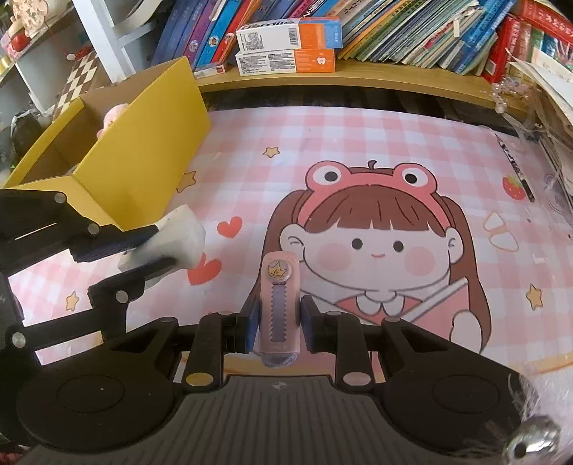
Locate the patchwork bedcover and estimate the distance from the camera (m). not found
Can you see a pale pink utility knife? Reply YES or NO. YES
Where in the image can you see a yellow cardboard box? (143, 142)
Find the depth of point (238, 149). Measure in m. Leave out the unit. 0.319
